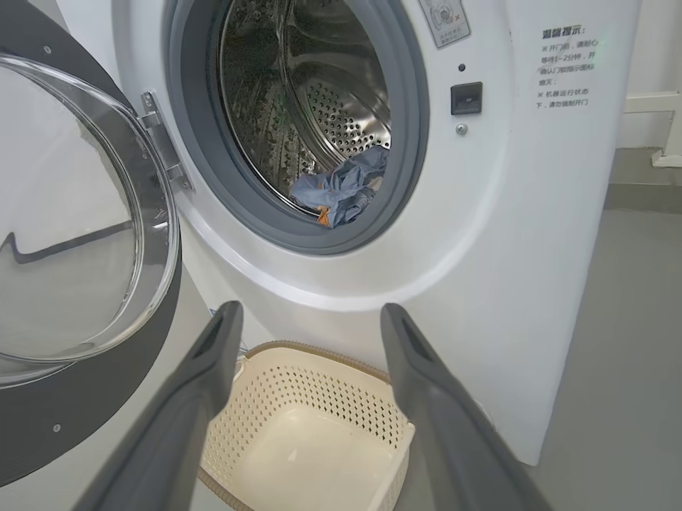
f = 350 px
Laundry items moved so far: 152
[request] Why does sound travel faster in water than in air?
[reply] Water is much harder to compress than air, so vibrations pass through it more quickly.
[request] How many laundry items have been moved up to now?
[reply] 152 items
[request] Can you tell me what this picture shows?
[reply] A gripper is in front of an open front-loading washing machine with some blue fabric in its drum and an empty basket below.
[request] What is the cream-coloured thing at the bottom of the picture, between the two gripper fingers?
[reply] A plastic basket with holes
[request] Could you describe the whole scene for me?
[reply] A white front-loading washing machine stands with its round door swung open to the left, and some blue fabric lies in the metal drum. A cream plastic basket sits empty below the opening, with two dark gripper fingers reaching in from the bottom of the view. The floor to the right is plain grey.
[request] does the camera sit more than 26 centimetres from the basket near (307, 353)
[reply] Yep
